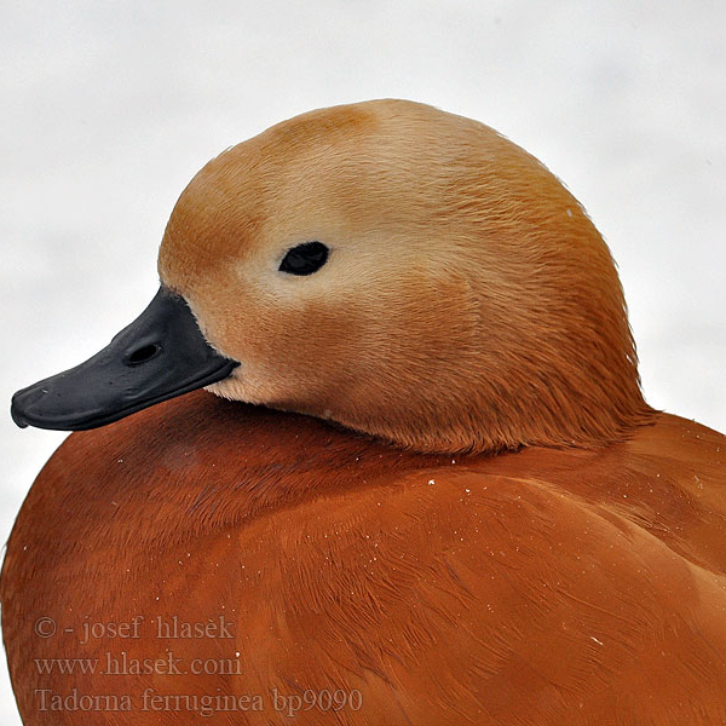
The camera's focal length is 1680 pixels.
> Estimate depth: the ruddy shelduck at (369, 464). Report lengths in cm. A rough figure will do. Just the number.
35
